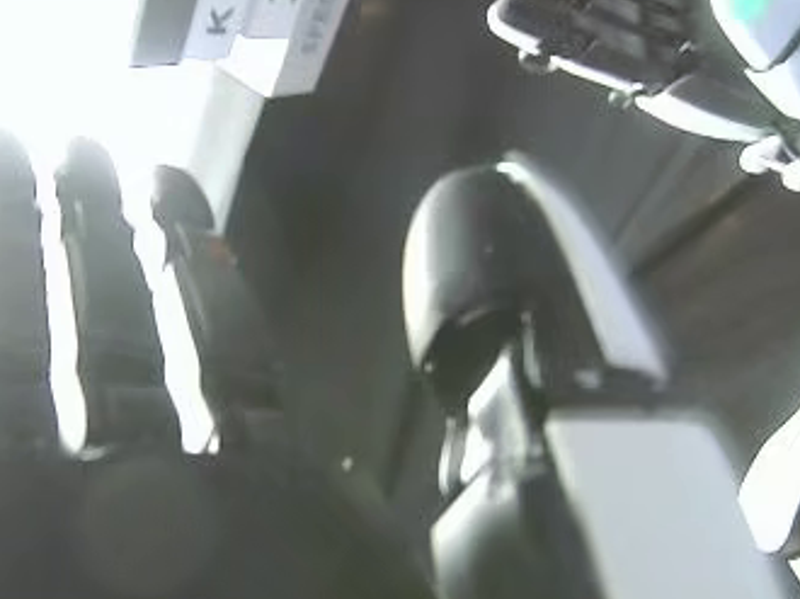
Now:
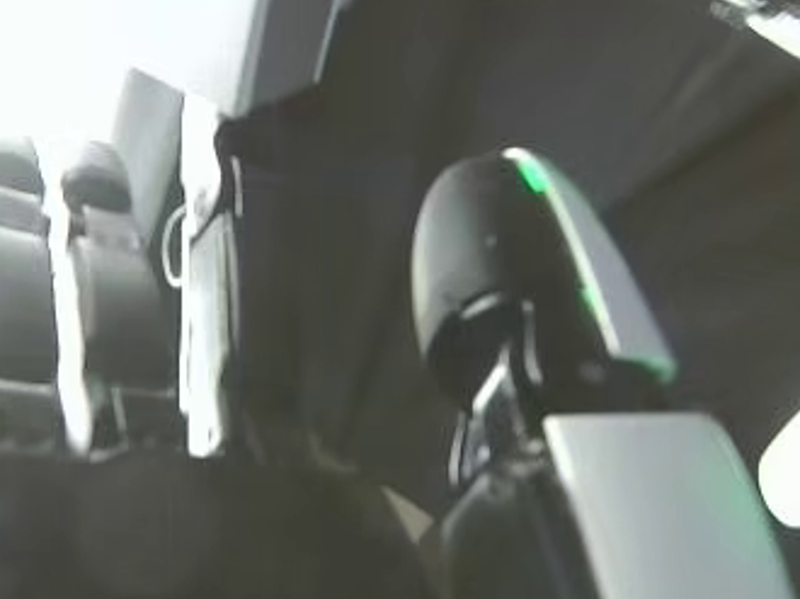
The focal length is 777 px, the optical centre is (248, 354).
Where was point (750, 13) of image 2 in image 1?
[633, 95]
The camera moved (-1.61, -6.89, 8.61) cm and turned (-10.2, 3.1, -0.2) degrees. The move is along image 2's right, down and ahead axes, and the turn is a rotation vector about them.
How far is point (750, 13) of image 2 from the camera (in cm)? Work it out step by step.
In image 1: (633, 95)
Lens distortion: too large to triangulate
Depth by eye ~ 30.1 cm
